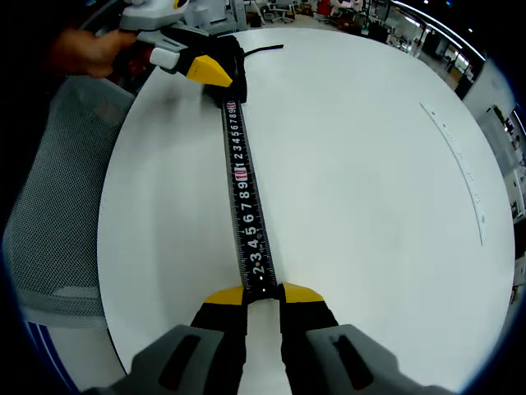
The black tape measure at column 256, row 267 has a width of 22 millimetres.
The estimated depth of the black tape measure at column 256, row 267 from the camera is 111 millimetres.
